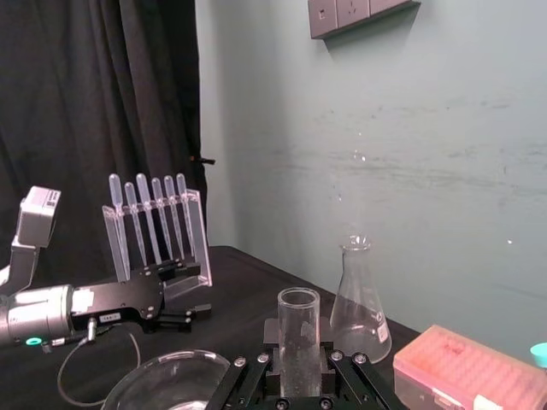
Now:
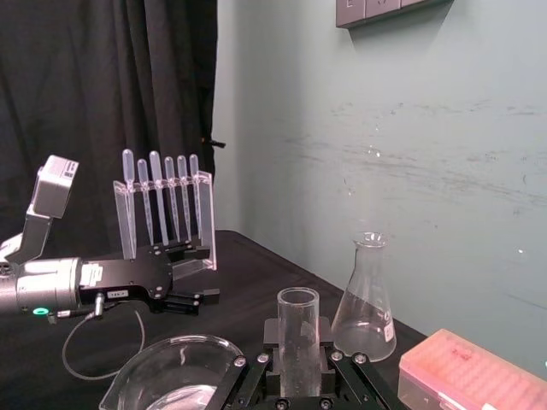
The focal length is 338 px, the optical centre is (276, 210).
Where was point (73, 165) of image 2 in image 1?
[55, 194]
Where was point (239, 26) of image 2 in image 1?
[219, 45]
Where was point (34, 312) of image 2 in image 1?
[27, 342]
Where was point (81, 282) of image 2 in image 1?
[73, 308]
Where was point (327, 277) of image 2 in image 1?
[326, 284]
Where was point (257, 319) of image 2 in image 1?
[251, 332]
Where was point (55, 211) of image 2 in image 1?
[40, 240]
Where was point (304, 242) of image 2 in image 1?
[300, 251]
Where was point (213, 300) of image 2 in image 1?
[205, 315]
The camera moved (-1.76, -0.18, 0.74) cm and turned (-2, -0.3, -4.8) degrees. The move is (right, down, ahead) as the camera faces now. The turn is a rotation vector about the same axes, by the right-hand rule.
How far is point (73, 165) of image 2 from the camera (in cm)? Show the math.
Match in image 1: (55, 194)
Lens distortion: small
Without the rotation = (55, 194) rotated by (2, 0.3, 4.8) degrees = (59, 164)
Parallax in x = 59 - 73 = -14 px
Pixels from centre = 59 - 276 = -217 px
Depth = (focal length × move right - pixels from centre × move ahead) / parallax = (338 × (-1.76) - (-217) × 0.74) / (-14) = (-594.88 - (-160.58)) / (-14) = -434.3 / (-14) = 31.0 cm
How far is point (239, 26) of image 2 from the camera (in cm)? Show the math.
Match in image 1: (219, 45)
Lens distortion: small
Without the rotation = (219, 45) rotated by (2, 0.3, 4.8) degrees = (235, 26)
Parallax in x = 235 - 239 = -4 px, too small to triangulate
Depth by eye ≈ 118.9 cm
